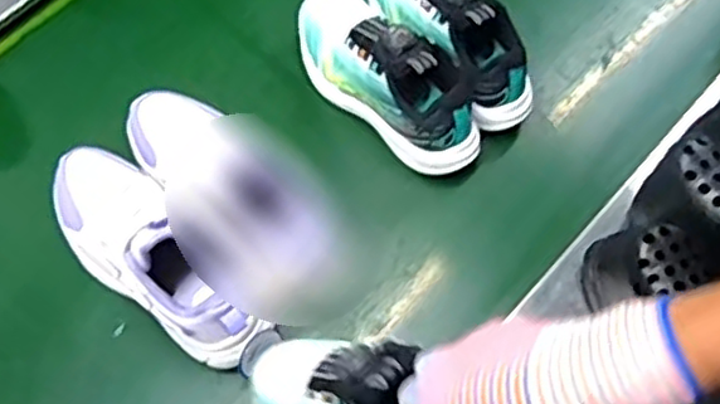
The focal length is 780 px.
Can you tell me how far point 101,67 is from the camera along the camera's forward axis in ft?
2.71

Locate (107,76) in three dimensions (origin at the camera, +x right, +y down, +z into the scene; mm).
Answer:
(-259, -127, 822)

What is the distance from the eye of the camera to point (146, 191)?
0.69 meters

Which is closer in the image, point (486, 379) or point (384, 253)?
point (486, 379)

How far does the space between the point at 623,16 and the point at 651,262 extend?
401 mm

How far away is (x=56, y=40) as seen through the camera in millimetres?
836

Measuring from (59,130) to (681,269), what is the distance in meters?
0.59

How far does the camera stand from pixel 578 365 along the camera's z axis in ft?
1.26

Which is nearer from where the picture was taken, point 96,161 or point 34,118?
point 96,161

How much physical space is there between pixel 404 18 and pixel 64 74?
0.35m

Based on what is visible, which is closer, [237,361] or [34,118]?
[237,361]

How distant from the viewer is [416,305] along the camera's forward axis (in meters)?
0.71

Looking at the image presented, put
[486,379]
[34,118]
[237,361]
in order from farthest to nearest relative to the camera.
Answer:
[34,118] → [237,361] → [486,379]

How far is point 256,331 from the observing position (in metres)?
0.66

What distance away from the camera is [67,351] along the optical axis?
2.277 ft

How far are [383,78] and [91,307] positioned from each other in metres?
0.34

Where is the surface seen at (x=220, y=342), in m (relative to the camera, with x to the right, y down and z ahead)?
(-0.116, 0.119, 0.648)

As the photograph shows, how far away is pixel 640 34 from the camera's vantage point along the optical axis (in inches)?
33.66

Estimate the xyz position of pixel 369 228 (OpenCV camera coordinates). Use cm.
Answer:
(0.9, 2.6, 72.6)

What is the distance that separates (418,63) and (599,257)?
0.23 m

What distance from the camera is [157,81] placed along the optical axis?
0.82 metres

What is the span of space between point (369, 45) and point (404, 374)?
1.210ft

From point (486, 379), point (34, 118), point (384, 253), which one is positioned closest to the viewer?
point (486, 379)
